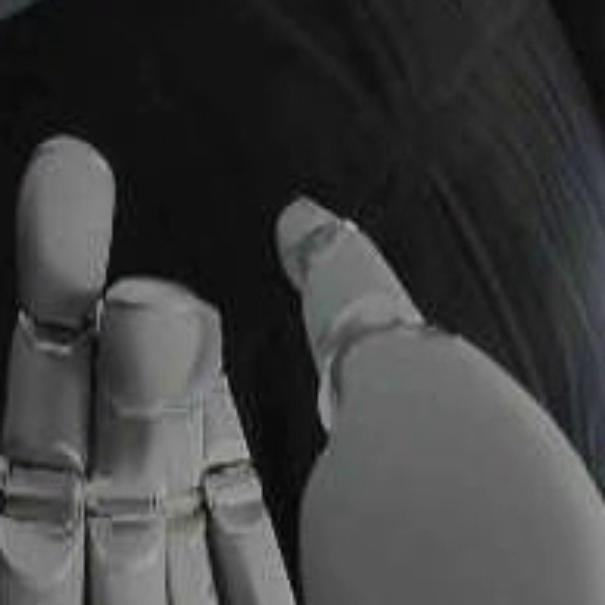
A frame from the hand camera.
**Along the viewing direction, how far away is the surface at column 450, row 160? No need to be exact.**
1.1 meters

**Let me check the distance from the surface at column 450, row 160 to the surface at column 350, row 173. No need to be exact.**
0.4 meters

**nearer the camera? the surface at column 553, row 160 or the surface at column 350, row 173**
the surface at column 350, row 173

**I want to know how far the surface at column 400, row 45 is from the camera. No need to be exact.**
1.1 meters

